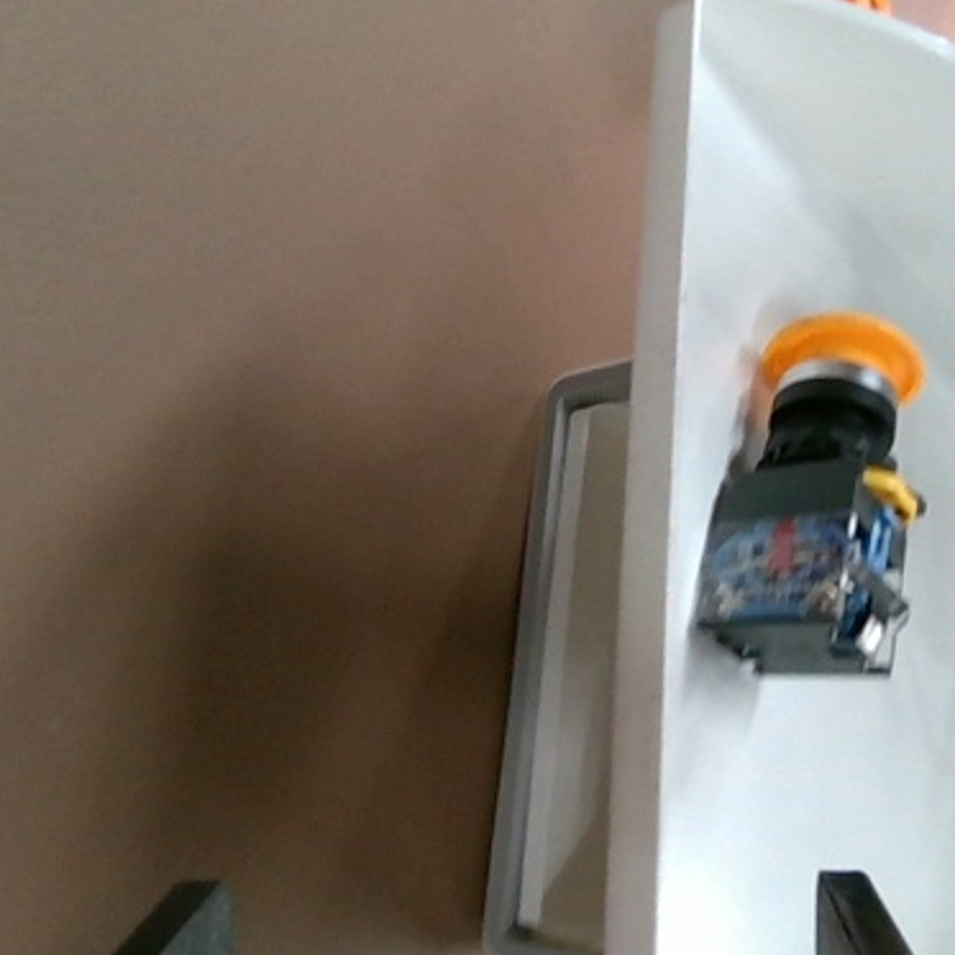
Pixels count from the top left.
Operator: Estimate the physical length of the button near (812, 513) from the picture.
Robot: Approx. 8.7 cm.
Operator: How much jaw opening does the button near (812, 513) require?
Robot: Approx. 4.4 cm.
Operator: distance camera the button near (812, 513)
Robot: Approx. 21.2 cm.
Operator: From where this photo was taken, how far away is the handle near (546, 669)?
Robot: Approx. 47.2 cm.
